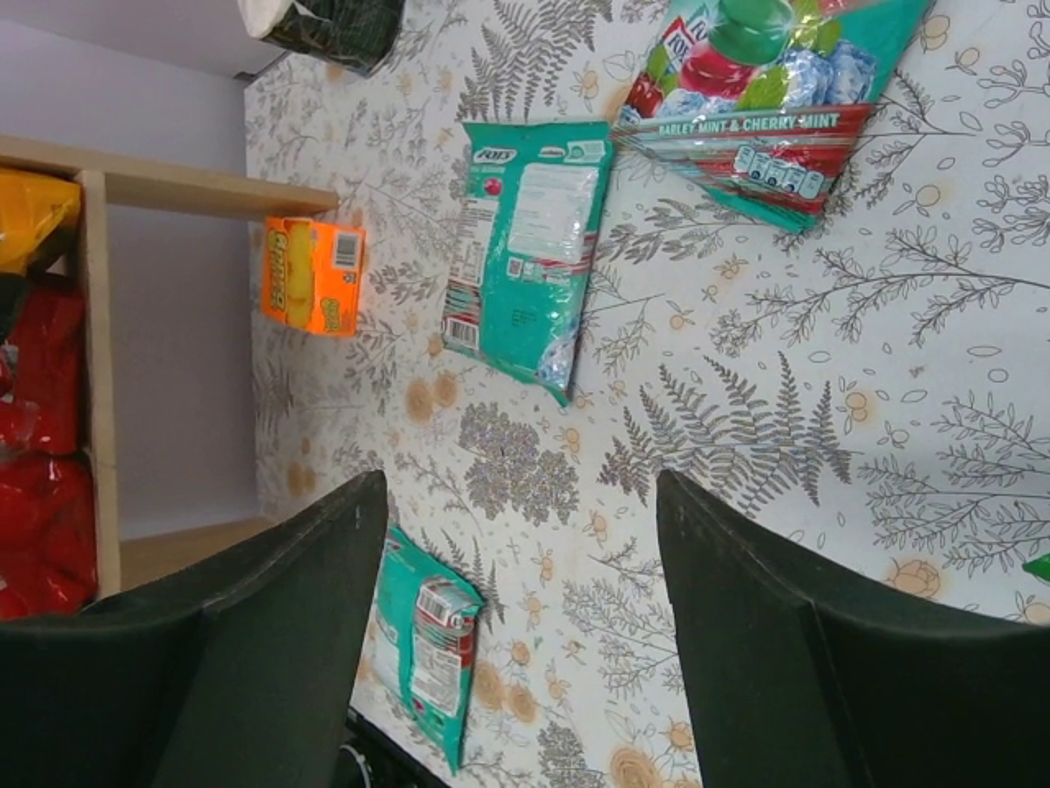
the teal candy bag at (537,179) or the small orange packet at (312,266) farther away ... small orange packet
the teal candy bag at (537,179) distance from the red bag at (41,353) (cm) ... 40.9
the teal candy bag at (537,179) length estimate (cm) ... 16.4
